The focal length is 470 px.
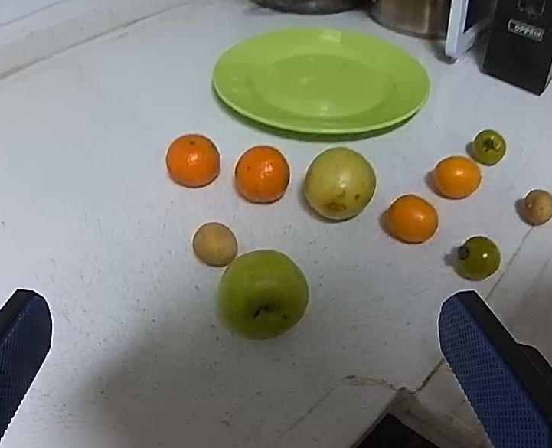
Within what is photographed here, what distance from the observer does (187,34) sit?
58.1 centimetres

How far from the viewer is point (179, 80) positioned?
1.600 feet

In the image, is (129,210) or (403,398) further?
(129,210)

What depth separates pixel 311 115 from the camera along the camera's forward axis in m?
0.427

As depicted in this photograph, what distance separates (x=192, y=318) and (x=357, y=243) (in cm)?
12.3

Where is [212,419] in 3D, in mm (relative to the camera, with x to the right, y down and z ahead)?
(-32, 106, 237)

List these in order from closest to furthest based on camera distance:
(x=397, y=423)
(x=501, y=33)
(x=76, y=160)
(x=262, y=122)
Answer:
1. (x=397, y=423)
2. (x=76, y=160)
3. (x=262, y=122)
4. (x=501, y=33)

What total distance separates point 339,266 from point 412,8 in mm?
402

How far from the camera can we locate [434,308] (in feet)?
0.934

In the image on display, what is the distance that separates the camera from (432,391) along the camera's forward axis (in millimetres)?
245

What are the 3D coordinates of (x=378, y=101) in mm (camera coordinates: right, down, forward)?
(102, -118, 446)

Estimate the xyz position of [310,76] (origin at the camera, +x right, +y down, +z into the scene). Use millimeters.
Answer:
(38, -156, 483)

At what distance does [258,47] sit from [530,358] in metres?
0.490

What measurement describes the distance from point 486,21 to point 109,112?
49.3 centimetres

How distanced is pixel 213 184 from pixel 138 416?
19.3 centimetres

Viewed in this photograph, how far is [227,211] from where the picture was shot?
348 mm

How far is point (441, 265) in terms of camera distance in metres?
0.310

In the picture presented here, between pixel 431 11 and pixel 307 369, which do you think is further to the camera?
pixel 431 11

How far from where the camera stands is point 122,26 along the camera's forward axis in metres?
0.605

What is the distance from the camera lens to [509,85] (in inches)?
19.17

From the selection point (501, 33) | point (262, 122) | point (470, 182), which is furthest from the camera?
point (501, 33)

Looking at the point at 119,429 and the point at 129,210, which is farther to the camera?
the point at 129,210

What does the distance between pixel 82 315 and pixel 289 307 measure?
0.133 m
